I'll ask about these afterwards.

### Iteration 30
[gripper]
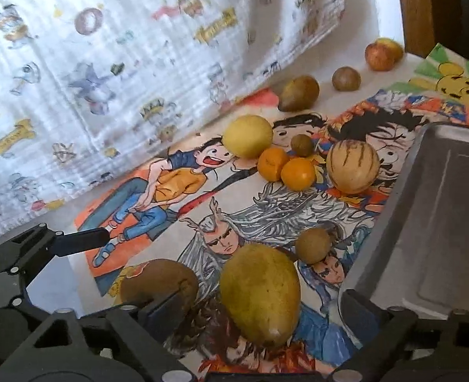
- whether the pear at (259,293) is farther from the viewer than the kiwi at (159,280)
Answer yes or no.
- No.
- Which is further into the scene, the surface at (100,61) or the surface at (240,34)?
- The surface at (240,34).
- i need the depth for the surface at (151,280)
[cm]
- 19.2 centimetres.
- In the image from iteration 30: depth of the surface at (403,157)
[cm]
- 28.7 centimetres.

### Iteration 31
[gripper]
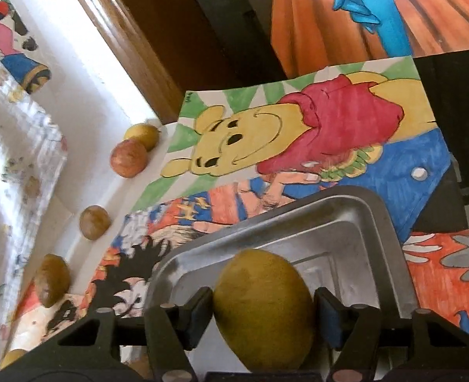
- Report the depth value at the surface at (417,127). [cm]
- 23.3 centimetres.
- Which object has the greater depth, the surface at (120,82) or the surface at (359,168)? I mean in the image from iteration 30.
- The surface at (120,82).
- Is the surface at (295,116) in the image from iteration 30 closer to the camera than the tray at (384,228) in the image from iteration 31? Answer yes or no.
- No.
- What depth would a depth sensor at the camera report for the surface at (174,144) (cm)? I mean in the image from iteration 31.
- 45.7 centimetres.
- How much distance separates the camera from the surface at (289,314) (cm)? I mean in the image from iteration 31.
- 10.8 centimetres.
